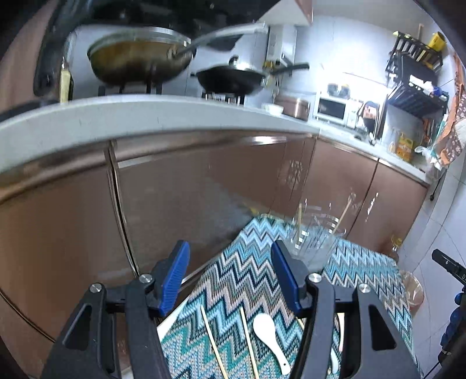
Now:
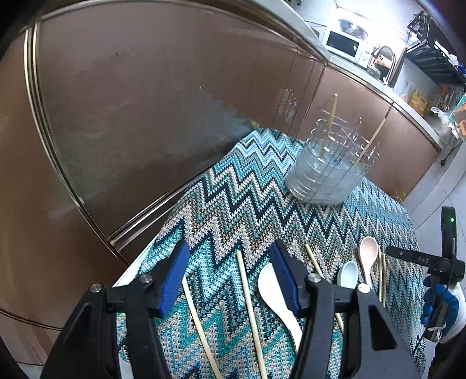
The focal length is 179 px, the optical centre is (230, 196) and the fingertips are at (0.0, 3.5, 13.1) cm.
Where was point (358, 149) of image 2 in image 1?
[331, 227]
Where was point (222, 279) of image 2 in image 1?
[231, 323]
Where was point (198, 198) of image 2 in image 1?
[214, 275]
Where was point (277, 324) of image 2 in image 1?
[266, 351]
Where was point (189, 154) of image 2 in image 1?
[205, 243]
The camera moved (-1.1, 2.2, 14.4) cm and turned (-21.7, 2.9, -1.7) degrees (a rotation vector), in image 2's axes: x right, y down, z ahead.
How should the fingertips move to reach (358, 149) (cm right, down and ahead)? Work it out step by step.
Same point in image 1: (331, 227)
Lens distortion: too large to triangulate
Estimated depth ~ 22.9 cm
Right of the camera ~ 20.7 cm
Down from the camera ~ -7.5 cm
From the fingertips = (right, down, depth) - fingertips = (20.7, -7.5, 22.9) - (0.0, 3.5, 13.1) = (20.7, -11.0, 9.8) cm
Would the fingertips close on that exact spot? no
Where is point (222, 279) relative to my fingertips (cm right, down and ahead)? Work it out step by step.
Same point in image 1: (231, 323)
Lens distortion: too large to triangulate
Estimated depth ~ 19.1 cm
Right of the camera ~ -0.9 cm
Down from the camera ~ 9.5 cm
From the fingertips = (right, down, depth) - fingertips = (-0.9, 9.5, 19.1) - (0.0, 3.5, 13.1) = (-0.9, 6.0, 6.0) cm
Would the fingertips close on that exact spot? no
